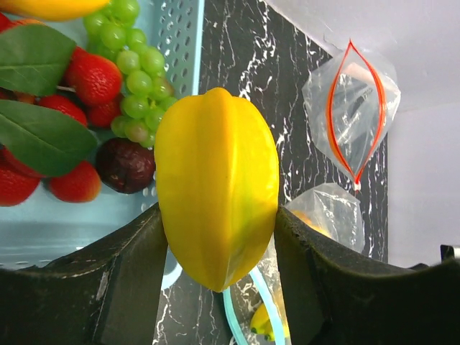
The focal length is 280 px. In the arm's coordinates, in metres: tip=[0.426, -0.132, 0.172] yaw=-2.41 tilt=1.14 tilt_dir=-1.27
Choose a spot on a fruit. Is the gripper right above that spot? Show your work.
Fruit: pixel (79, 186)
Where the gripper would land: (112, 206)
Gap right in the image ≈ -0.038 m
Gap up in the image ≈ 0.016 m
Image right, in the arm's axes = (cos(yaw), sin(yaw)) = (cos(-2.41), sin(-2.41)) = (-0.744, -0.668)
Image up, in the arm's axes = (-sin(yaw), cos(yaw)) = (0.668, -0.744)
Move = gap right × image right + gap up × image up = -0.038 × (-0.744, -0.668) + 0.016 × (0.668, -0.744) = (0.039, 0.013) m
Goal = tip + move = (0.426, -0.132) + (0.039, 0.013) = (0.465, -0.119) m
Distance to move = √(0.039² + 0.013²) = 0.041 m
Lined up (within 0.02 m)? 0.041 ≥ 0.02, so no
